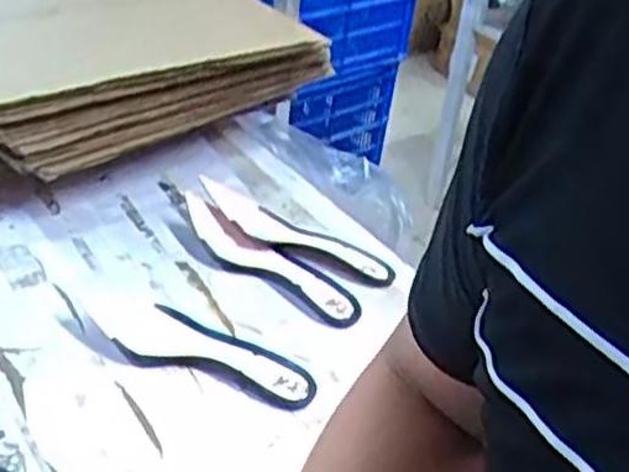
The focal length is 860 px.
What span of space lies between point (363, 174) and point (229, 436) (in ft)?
3.034

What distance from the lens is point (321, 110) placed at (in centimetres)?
183.2

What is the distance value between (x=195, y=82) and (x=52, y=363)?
405mm

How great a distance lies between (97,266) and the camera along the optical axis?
3.092 feet

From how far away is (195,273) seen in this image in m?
0.935

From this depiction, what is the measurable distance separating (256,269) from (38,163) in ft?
0.904

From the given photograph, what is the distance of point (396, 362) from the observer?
503 millimetres

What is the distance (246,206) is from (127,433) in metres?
0.368

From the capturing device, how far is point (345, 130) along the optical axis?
193.0 cm

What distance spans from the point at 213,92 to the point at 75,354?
40.6 cm

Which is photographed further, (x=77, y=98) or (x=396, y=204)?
(x=396, y=204)

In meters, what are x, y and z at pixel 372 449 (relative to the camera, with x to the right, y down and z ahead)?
(0.032, 0.116, 0.473)

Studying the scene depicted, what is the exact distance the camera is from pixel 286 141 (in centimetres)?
140.3

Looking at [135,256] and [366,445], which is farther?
[135,256]

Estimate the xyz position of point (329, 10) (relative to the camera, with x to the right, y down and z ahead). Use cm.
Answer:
(2.9, -44.8, 171.8)

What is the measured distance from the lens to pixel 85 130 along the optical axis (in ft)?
3.237

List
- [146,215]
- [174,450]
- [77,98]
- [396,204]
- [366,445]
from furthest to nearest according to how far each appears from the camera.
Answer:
[396,204] > [146,215] > [77,98] > [174,450] > [366,445]

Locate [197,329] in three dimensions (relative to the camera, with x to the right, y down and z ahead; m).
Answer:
(-0.117, 0.093, 0.855)

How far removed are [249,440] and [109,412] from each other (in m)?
0.131

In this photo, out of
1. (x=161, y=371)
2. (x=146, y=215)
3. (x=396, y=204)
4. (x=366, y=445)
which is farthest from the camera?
(x=396, y=204)

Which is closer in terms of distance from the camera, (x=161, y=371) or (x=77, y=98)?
(x=161, y=371)

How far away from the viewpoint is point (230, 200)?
3.396ft

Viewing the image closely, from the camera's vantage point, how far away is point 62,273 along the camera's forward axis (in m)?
0.923
